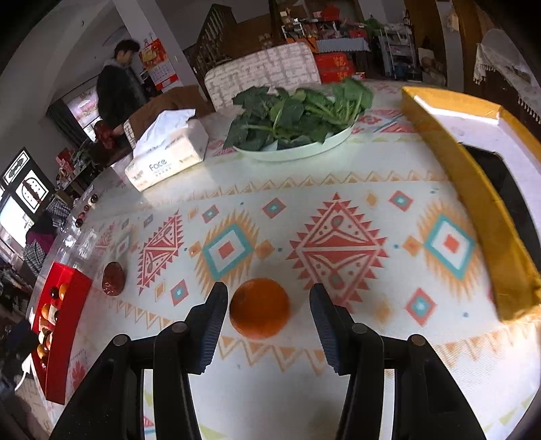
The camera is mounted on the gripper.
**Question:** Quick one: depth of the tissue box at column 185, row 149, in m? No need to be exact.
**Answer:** 0.28 m.

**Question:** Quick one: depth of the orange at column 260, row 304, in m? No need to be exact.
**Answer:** 0.10 m.

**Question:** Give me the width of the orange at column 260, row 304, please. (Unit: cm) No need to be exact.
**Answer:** 3 cm.

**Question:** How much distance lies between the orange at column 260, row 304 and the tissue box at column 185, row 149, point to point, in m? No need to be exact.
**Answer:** 0.27 m.

